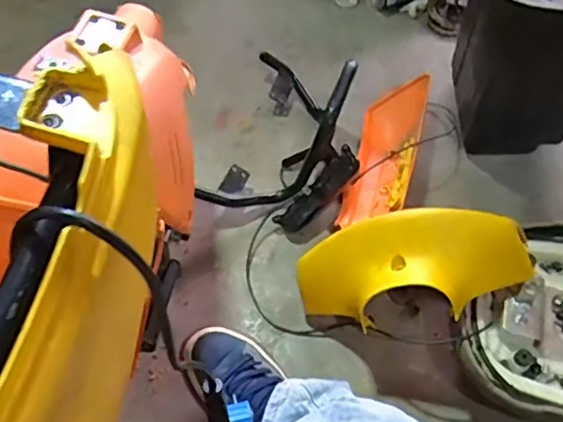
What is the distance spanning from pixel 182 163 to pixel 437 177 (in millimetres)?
491

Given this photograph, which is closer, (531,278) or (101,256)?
(101,256)

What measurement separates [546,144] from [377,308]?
15.91 inches

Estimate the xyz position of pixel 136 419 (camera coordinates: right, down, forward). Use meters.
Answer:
(-0.193, 0.277, 0.797)

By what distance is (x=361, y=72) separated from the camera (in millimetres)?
1093

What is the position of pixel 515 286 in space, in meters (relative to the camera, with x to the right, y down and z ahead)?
(0.301, 0.097, 0.767)

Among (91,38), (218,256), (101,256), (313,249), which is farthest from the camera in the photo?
(218,256)

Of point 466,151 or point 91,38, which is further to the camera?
point 466,151

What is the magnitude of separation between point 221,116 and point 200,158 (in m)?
0.098

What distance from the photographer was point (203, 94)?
1125mm

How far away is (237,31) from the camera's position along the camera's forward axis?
118.3 cm

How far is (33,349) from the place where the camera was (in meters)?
0.255

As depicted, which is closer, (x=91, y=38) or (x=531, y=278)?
(x=91, y=38)

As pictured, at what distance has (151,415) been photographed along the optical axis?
2.614 feet

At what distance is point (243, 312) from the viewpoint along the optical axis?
868 mm

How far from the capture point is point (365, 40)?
1138 millimetres

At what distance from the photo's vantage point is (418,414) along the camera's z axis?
2.551ft

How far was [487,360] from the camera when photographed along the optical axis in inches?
28.64

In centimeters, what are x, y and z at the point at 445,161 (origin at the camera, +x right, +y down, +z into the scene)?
(27.1, -8.2, 99.0)

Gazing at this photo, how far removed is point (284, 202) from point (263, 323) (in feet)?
0.655

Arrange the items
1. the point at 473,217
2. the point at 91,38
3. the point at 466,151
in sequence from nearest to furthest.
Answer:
the point at 91,38, the point at 473,217, the point at 466,151

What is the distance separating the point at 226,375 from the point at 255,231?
0.259 m

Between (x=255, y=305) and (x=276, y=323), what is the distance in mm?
41
